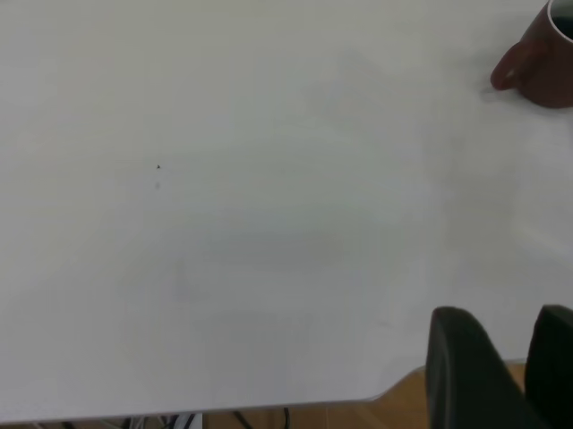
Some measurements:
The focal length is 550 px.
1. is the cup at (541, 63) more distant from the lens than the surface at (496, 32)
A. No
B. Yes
A. No
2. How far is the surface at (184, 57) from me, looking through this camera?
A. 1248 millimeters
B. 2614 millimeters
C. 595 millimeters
C. 595 millimeters
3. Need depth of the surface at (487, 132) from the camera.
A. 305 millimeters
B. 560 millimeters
B. 560 millimeters
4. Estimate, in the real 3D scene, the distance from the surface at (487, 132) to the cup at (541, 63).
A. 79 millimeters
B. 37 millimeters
A. 79 millimeters
